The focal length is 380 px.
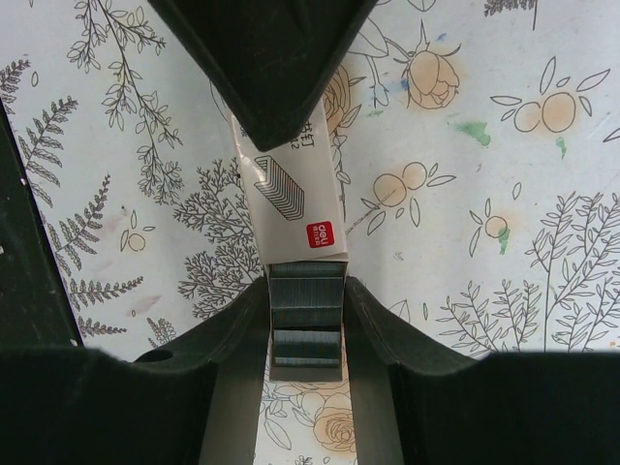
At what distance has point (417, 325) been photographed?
0.511ft

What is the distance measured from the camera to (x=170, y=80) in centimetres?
13.2

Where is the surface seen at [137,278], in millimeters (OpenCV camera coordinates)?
(-73, 18, 159)

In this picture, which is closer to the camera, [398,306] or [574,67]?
[574,67]

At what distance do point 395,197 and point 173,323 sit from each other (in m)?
0.11

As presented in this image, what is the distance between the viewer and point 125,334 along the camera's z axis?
0.17 m

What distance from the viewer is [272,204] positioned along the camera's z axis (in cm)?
12.6

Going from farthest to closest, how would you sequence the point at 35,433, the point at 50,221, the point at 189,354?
the point at 50,221, the point at 189,354, the point at 35,433

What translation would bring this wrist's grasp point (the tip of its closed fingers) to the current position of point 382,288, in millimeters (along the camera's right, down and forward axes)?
(30, 1, 2)

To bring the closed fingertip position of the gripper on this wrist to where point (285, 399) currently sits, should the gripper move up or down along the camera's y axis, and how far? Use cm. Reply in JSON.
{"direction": "down", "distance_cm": 5.5}

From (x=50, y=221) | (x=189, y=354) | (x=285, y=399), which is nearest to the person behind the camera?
(x=189, y=354)

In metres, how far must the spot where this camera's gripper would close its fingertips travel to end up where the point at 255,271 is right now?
0.02

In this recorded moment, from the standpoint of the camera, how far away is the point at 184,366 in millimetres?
64

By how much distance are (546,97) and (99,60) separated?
15.3cm

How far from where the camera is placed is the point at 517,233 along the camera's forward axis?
0.461 feet

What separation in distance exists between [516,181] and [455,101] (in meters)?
0.04

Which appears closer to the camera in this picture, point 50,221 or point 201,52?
point 201,52

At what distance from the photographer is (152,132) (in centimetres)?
13.9

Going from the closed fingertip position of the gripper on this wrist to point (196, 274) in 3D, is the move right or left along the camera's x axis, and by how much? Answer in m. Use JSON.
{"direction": "left", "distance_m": 0.045}

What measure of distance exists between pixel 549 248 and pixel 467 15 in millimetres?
88

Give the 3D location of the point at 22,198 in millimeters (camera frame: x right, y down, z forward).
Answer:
(-116, -16, 152)

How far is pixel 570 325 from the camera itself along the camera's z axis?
0.496 feet

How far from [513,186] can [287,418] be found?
5.48 inches

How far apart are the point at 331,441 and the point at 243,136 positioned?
5.70 inches

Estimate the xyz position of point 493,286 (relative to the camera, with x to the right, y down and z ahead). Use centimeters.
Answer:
(7.2, 1.9, 14.8)

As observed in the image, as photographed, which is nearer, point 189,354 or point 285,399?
point 189,354

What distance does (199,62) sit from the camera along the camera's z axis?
8.1cm
